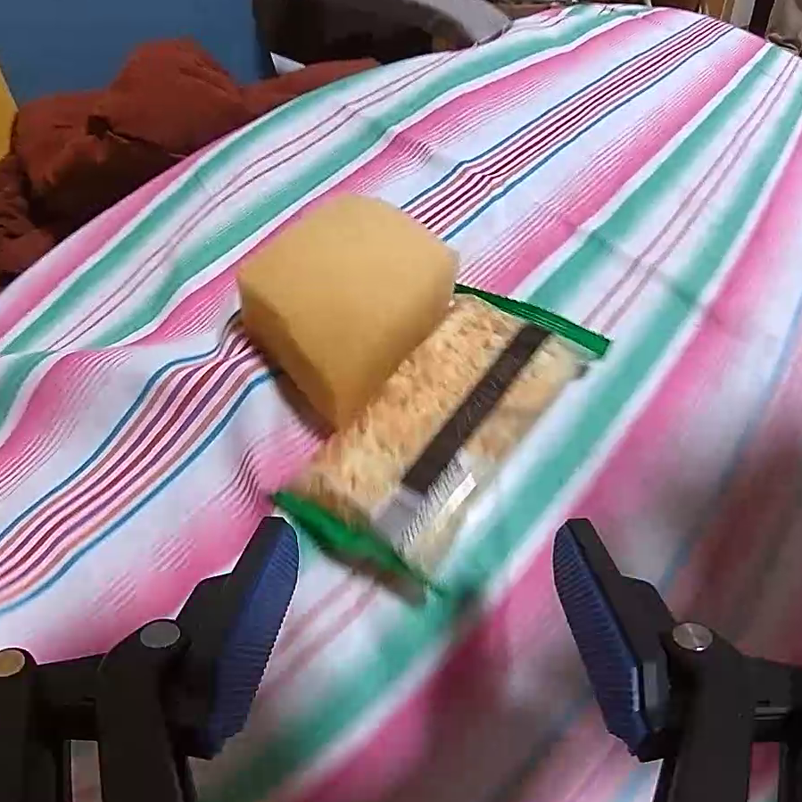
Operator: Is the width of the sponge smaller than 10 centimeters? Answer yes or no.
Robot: Yes
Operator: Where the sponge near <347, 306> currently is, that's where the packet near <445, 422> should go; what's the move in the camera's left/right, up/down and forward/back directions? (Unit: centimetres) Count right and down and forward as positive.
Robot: (-3.0, -3.6, 0.8)
